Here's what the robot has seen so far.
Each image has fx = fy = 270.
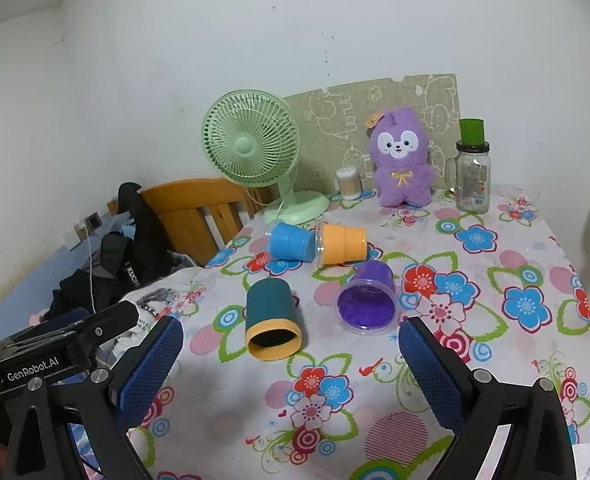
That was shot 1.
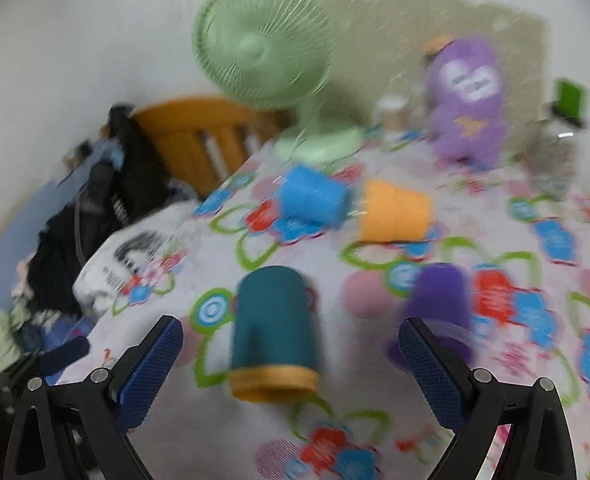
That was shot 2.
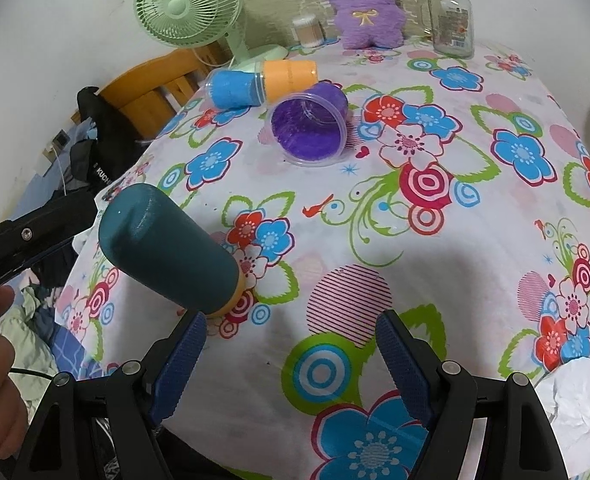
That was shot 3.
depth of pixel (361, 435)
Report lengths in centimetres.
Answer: It's roughly 12.5 centimetres from the lens.
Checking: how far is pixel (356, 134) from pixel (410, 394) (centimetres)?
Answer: Just about 25.4 centimetres.
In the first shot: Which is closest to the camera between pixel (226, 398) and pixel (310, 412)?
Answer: Pixel (310, 412) is closest.
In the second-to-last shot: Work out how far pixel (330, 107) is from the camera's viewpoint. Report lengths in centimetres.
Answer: 51.9 centimetres from the camera.
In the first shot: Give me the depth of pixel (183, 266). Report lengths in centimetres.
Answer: About 105.4 centimetres.
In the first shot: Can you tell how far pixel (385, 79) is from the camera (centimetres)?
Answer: It's about 50.9 centimetres away.
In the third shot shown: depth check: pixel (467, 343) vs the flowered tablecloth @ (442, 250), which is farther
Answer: The flowered tablecloth @ (442, 250) sits farther back.
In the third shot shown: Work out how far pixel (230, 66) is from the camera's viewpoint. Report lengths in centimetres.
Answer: About 46.9 centimetres.
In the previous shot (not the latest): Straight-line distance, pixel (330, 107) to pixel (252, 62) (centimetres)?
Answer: It's about 26.9 centimetres.
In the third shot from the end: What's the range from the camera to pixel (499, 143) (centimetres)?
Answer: It's roughly 46.5 centimetres from the lens.
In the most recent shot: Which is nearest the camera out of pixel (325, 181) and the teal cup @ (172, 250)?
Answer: The teal cup @ (172, 250) is nearer.
